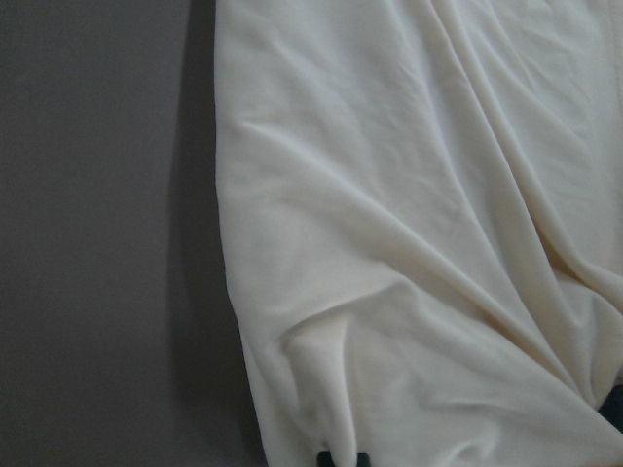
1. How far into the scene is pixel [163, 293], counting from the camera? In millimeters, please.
166 mm.
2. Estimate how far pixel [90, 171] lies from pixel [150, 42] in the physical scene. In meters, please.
0.058 m.
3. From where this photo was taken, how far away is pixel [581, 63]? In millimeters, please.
268 mm.
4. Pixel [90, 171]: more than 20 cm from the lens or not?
Nope.
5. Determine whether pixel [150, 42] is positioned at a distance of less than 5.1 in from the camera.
Nope.
